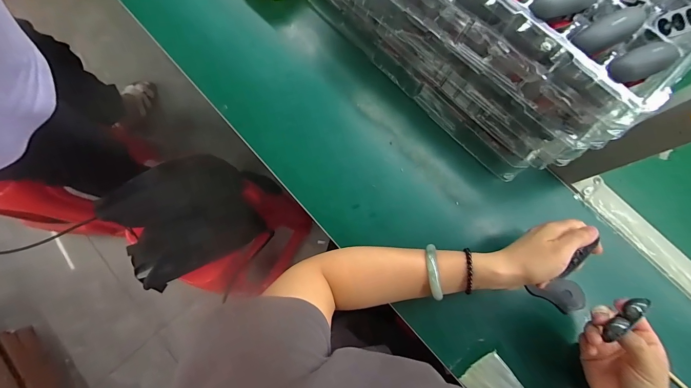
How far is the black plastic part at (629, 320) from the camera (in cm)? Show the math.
Opposite edges: (603, 340), (645, 298)
Real span ≈ 6.2 cm
Span in the image = √((645 − 603)² + (340 − 298)²) = 59 px
Focal length ≈ 310 px
Depth = focal length × real span ÷ span in the image = 310 × 6.2 ÷ 59 = 32.6 cm
